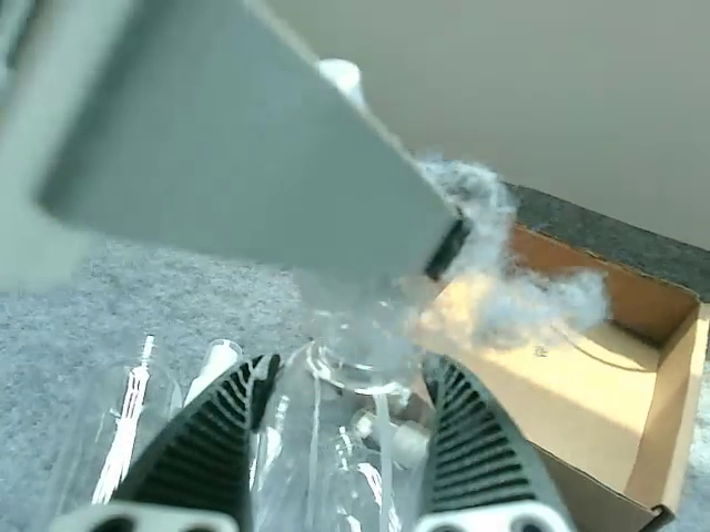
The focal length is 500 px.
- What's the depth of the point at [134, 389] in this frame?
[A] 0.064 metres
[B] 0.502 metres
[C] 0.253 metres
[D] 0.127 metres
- C
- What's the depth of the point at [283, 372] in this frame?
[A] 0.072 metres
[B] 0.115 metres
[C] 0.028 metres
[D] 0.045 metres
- B
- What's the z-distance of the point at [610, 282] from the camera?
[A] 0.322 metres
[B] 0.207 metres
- A
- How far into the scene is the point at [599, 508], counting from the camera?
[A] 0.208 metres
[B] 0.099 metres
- A
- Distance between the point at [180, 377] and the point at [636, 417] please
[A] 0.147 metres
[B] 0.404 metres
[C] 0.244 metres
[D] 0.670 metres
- C
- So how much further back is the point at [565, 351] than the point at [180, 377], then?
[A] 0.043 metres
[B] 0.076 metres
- A
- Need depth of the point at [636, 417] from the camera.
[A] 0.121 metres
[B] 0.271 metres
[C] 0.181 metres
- B
